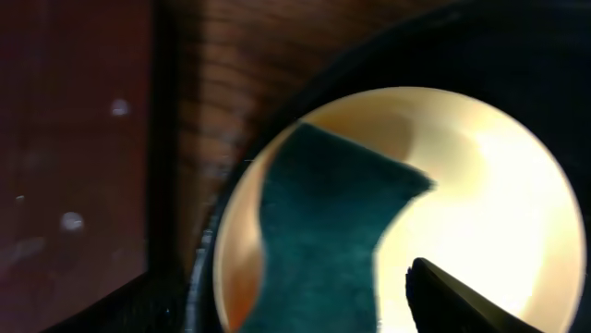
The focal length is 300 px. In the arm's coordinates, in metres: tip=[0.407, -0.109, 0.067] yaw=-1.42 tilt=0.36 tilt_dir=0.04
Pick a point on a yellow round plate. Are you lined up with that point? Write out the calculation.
Yellow round plate: pixel (493, 226)
Spot straight below the gripper: (290, 217)
Gap right in the picture: about 0.113 m
Gap up in the picture: about -0.004 m
Picture right, in the arm's axes = (cos(yaw), sin(yaw)) = (cos(-1.42), sin(-1.42)) = (0.150, -0.989)
Picture up, in the arm's axes = (-sin(yaw), cos(yaw)) = (0.989, 0.150)
Move = gap right * picture right + gap up * picture up = 0.113 * (0.150, -0.989) + (-0.004) * (0.989, 0.150) = (0.013, -0.112) m
New position = tip + move = (0.407, -0.109) + (0.013, -0.112) = (0.420, -0.221) m
Length of the move = sqrt(0.013^2 + (-0.112)^2) = 0.113 m
Lined up (within 0.02 m)? 0.113 >= 0.02, so no
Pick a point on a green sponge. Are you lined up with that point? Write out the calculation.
Green sponge: pixel (337, 189)
Spot straight below the gripper: (290, 217)
Gap right in the picture: about 0.025 m
Gap up in the picture: about 0.015 m
Picture right, in the arm's axes = (cos(yaw), sin(yaw)) = (cos(-1.42), sin(-1.42)) = (0.150, -0.989)
Picture up, in the arm's axes = (-sin(yaw), cos(yaw)) = (0.989, 0.150)
Move = gap right * picture right + gap up * picture up = 0.025 * (0.150, -0.989) + 0.015 * (0.989, 0.150) = (0.019, -0.022) m
New position = tip + move = (0.407, -0.109) + (0.019, -0.022) = (0.426, -0.131) m
Length of the move = sqrt(0.019^2 + (-0.022)^2) = 0.029 m
Lined up (within 0.02 m)? 0.029 >= 0.02, so no
